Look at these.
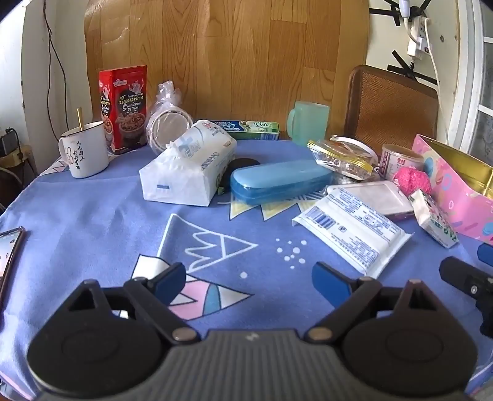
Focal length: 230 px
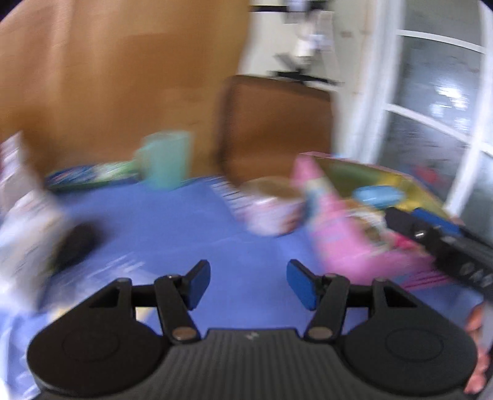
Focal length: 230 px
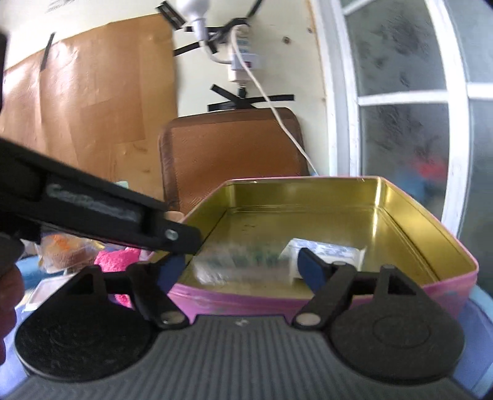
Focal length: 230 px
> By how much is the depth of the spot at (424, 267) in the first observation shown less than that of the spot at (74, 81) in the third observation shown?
10.1 inches
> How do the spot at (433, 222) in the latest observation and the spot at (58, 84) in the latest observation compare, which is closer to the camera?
The spot at (433, 222) in the latest observation
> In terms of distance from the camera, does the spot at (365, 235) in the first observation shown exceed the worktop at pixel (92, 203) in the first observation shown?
No
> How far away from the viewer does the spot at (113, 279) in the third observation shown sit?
3.0 inches
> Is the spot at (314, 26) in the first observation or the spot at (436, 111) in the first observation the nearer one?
The spot at (314, 26) in the first observation
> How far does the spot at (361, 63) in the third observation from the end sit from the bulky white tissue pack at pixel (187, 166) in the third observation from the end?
22.0 inches
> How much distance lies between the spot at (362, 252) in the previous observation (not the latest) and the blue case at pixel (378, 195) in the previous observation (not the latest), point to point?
10.8 inches
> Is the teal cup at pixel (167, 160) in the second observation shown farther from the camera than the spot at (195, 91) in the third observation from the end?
No
